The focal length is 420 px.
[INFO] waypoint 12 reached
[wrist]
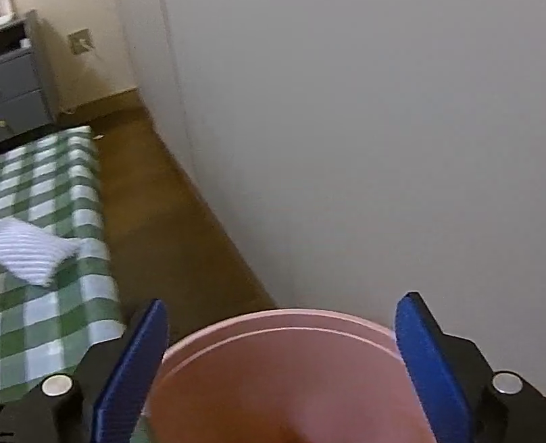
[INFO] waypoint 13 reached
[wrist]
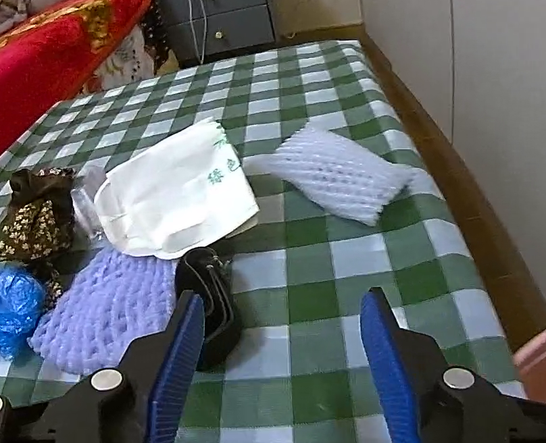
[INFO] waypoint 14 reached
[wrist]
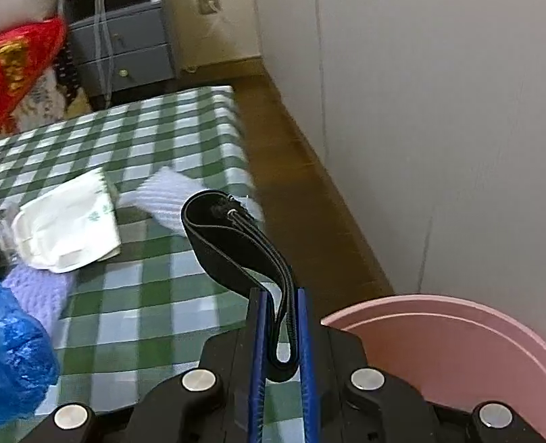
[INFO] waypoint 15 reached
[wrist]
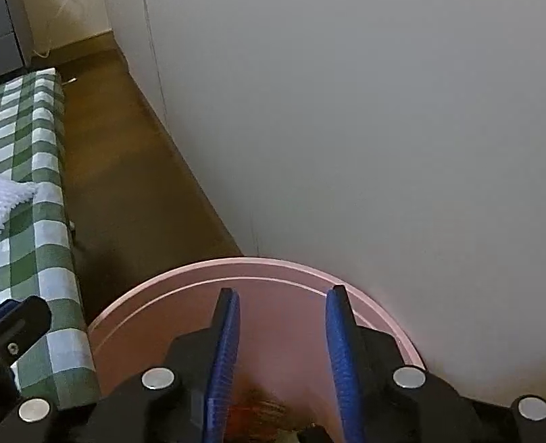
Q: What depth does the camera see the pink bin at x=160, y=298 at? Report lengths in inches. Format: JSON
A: {"estimate_in": 12.3}
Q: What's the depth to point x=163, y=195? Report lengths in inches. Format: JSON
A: {"estimate_in": 33.1}
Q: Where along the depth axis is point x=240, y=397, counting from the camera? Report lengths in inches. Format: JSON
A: {"estimate_in": 16.3}
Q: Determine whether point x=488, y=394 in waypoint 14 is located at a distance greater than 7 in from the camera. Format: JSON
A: {"estimate": true}
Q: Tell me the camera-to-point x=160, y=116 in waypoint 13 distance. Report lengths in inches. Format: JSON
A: {"estimate_in": 18.2}
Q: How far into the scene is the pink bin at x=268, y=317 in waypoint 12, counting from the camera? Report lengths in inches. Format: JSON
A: {"estimate_in": 13.0}
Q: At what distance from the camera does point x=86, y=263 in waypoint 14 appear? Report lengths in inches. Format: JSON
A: {"estimate_in": 12.9}
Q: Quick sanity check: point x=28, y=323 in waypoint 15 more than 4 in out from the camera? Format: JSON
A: {"estimate": true}
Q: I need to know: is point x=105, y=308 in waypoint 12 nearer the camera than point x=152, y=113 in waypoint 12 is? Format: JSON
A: {"estimate": true}
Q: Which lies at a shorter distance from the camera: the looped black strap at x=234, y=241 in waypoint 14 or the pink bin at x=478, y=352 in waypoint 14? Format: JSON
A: {"estimate": "looped black strap"}
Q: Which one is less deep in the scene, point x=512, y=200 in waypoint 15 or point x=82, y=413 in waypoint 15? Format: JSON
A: {"estimate": "point x=82, y=413 in waypoint 15"}
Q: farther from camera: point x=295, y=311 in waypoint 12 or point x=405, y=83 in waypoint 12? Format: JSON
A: {"estimate": "point x=295, y=311 in waypoint 12"}
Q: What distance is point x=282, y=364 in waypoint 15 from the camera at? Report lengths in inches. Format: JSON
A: {"estimate_in": 14.9}
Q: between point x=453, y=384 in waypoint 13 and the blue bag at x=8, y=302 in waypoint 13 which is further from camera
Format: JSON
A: {"estimate": "blue bag at x=8, y=302 in waypoint 13"}
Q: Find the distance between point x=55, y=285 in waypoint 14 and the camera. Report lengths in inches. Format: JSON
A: {"estimate_in": 12.3}
